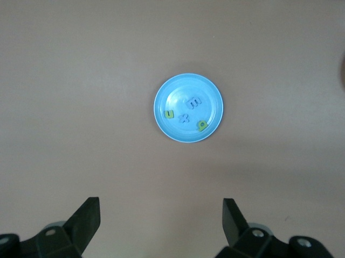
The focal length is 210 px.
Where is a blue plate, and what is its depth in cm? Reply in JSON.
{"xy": [184, 135], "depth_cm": 62.2}
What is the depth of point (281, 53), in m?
0.60
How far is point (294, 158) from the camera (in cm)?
63.0
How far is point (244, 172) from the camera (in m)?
0.64
